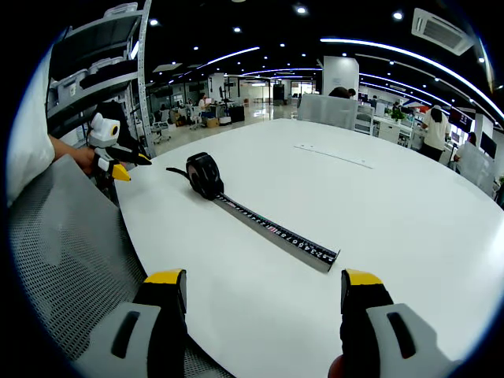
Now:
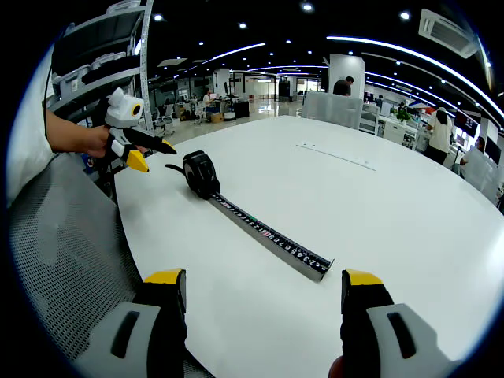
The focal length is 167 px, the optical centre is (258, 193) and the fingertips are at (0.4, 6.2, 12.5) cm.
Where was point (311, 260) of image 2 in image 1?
[317, 253]
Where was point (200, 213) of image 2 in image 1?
[204, 212]
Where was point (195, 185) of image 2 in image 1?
[199, 186]
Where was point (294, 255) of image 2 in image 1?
[302, 248]
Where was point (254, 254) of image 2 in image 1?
[259, 251]
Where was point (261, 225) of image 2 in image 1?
[267, 222]
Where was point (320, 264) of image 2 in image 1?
[327, 256]
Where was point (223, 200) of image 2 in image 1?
[227, 200]
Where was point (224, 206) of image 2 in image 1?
[230, 206]
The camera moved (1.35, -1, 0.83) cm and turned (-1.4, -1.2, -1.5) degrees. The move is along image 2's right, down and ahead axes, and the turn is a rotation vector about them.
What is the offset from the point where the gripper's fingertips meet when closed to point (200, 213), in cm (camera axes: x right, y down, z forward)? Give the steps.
Same point in image 1: (204, 212)
Lens distortion: small
Corrected for the turn = (204, 212) rotated by (1.4, 1.2, 1.5) degrees = (208, 206)
Shift in x = 208 − 200 = 8 px, too small to triangulate
Depth by eye ≈ 29.2 cm
Right of the camera ≈ -10.6 cm
Down from the camera ≈ 3.6 cm
From the fingertips = (right, down, depth) − fingertips = (-10.6, 3.6, 29.2) − (0.4, 6.2, 12.5) = (-11.0, -2.6, 16.7) cm
Between the fingers? no
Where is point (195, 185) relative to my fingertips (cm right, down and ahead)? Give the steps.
Same point in image 1: (199, 186)
Lens distortion: small
Corrected for the turn = (199, 186) rotated by (1.4, 1.2, 1.5) degrees = (203, 180)
Shift in x = 203 − 195 = 8 px, too small to triangulate
Depth by eye ≈ 31.9 cm
Right of the camera ≈ -12.6 cm
Down from the camera ≈ -1.5 cm
From the fingertips = (right, down, depth) − fingertips = (-12.6, -1.5, 31.9) − (0.4, 6.2, 12.5) = (-13.0, -7.7, 19.4) cm
Between the fingers? no
